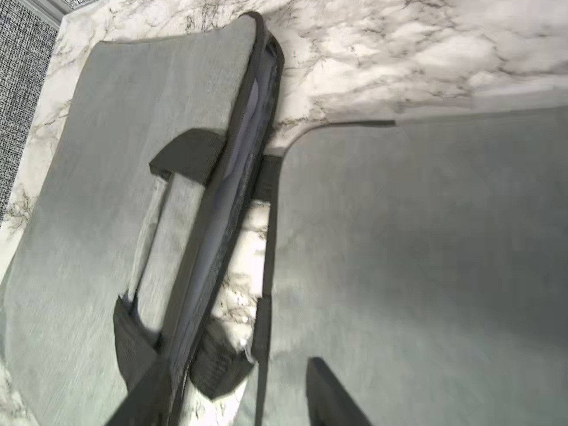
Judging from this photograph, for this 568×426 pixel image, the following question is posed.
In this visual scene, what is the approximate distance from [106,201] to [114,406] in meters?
0.168

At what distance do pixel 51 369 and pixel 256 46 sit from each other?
323 millimetres

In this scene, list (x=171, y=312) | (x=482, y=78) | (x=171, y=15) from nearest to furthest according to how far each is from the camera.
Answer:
(x=171, y=312) < (x=482, y=78) < (x=171, y=15)

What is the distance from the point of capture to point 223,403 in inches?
8.67

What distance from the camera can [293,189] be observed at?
194 millimetres

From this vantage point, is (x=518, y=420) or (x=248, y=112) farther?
(x=248, y=112)

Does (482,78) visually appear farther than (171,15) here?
No

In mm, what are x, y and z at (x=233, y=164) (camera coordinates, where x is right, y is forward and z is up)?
(-39, 211, 33)

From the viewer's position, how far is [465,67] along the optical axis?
0.230 meters

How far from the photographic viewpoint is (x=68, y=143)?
1.071 ft

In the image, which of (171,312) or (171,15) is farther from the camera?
(171,15)

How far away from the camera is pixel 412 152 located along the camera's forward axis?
182mm

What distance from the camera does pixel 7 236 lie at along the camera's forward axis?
418mm

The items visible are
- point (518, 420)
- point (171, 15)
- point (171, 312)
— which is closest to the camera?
point (518, 420)

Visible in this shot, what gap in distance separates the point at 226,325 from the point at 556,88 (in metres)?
0.266

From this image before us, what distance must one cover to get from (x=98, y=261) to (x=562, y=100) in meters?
0.361

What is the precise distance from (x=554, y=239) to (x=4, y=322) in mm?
487

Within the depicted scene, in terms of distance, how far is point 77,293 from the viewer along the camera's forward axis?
25.3 cm

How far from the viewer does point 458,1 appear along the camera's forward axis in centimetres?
24.3

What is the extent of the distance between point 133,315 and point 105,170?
15.2 cm

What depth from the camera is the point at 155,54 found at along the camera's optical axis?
0.946 ft

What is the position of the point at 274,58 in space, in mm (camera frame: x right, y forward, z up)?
(-10, 244, 119)

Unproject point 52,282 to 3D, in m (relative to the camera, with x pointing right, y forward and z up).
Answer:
(-0.242, 0.270, -0.068)
